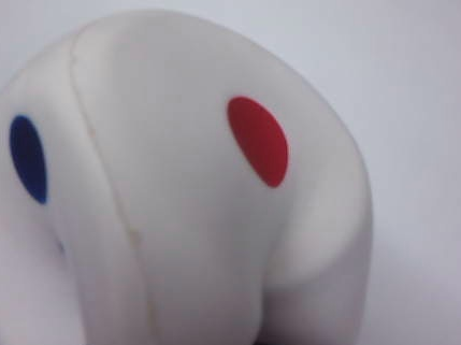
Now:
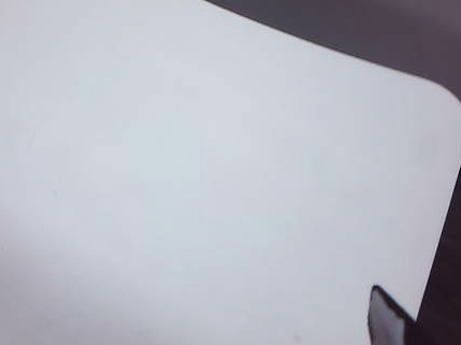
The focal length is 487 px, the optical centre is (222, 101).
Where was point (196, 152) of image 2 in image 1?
[426, 249]
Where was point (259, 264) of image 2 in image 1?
out of view
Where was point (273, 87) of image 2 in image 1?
out of view
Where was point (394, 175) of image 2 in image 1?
out of view
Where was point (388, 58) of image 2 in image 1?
out of view
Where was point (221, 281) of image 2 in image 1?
out of view
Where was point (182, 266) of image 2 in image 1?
out of view
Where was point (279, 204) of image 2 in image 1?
out of view
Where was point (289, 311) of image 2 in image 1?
out of view
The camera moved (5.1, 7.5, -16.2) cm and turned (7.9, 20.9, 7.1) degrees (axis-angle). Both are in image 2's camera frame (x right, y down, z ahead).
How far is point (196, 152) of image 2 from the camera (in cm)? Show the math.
Same point in image 1: (426, 249)
Lens distortion: small
Corrected for the turn = (426, 249) rotated by (-7.9, -20.9, -7.1) degrees = (262, 295)
Shift in y = 295 - 152 = 143 px
Pixels from centre = 295 - 101 = 194 px
Depth = (focal length × move down - pixels from centre × move ahead) / shift = (487 × 7.5 - 194 × (-16.2)) / 143 = (3652.5 - (-3142.8)) / 143 = 6795.3 / 143 = 47.5 cm
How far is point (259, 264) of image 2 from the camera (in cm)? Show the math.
Same point in image 1: out of view, so can't triangulate
Estimated depth ≈ 43.4 cm
